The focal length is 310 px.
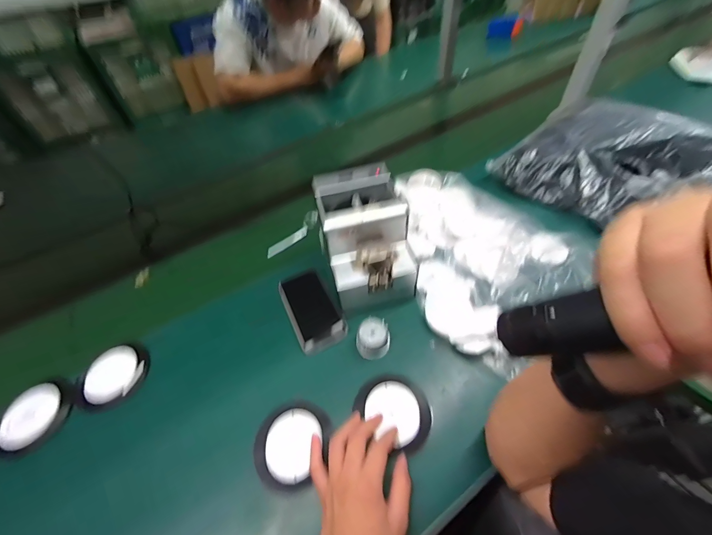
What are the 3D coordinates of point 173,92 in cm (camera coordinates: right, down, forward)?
(-112.6, -108.2, 189.5)

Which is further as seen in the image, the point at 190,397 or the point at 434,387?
the point at 190,397

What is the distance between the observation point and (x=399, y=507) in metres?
0.315

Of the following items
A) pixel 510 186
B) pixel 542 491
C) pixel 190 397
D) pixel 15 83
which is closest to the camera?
pixel 542 491

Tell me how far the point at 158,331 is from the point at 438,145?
1275 millimetres

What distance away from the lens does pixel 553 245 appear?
52.9cm

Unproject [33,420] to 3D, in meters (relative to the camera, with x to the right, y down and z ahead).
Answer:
(-0.450, 0.214, 0.429)

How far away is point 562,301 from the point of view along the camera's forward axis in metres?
0.159

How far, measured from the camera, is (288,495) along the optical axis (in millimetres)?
358

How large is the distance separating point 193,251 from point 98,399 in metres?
0.283

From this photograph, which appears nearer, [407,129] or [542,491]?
[542,491]

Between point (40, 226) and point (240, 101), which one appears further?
point (40, 226)

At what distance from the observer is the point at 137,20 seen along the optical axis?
1658mm

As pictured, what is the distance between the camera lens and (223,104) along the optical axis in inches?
43.61

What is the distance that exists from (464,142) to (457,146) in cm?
3.8

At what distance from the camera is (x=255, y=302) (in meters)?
0.654

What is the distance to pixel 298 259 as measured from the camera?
0.708m

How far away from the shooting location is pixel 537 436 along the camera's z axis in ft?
0.938

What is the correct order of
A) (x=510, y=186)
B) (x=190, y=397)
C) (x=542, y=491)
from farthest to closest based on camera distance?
(x=510, y=186)
(x=190, y=397)
(x=542, y=491)

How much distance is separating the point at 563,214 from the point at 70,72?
247.7 centimetres

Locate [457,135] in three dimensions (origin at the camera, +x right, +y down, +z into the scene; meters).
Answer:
(0.425, -0.555, 1.290)

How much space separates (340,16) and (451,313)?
4.135 ft

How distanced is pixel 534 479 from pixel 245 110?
1.271m
